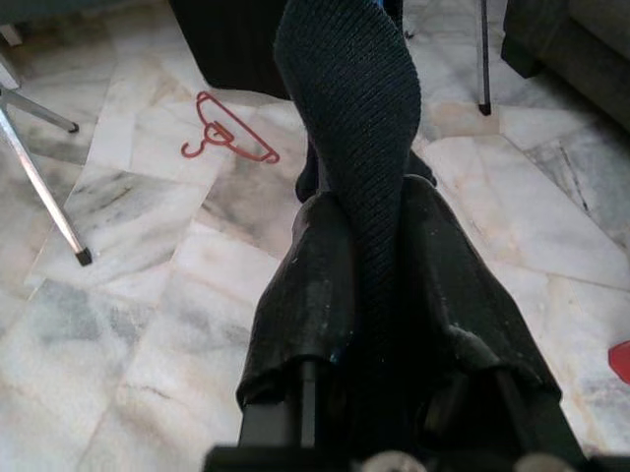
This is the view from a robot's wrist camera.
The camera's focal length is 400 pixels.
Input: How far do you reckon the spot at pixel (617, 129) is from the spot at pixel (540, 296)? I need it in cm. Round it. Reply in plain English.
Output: Between the spot at pixel (617, 129) and the spot at pixel (540, 296), the distance is 56 cm.
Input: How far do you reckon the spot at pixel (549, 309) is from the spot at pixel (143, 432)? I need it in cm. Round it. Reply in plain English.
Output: Between the spot at pixel (549, 309) and the spot at pixel (143, 432), the distance is 78 cm.
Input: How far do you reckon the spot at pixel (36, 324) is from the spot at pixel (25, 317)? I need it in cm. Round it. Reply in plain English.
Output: Between the spot at pixel (36, 324) and the spot at pixel (25, 317), the distance is 3 cm.
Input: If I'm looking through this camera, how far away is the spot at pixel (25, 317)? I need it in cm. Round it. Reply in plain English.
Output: The camera depth at the spot at pixel (25, 317) is 77 cm.
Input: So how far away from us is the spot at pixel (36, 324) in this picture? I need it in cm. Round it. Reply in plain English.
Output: Measured from the camera, the spot at pixel (36, 324) is 77 cm away.
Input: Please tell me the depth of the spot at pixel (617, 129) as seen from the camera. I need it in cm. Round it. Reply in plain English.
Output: The camera is separated from the spot at pixel (617, 129) by 101 cm.
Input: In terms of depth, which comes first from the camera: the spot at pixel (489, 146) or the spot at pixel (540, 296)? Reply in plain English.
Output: In this photo, of the spot at pixel (489, 146) and the spot at pixel (540, 296), the one closer to the camera is the spot at pixel (540, 296).
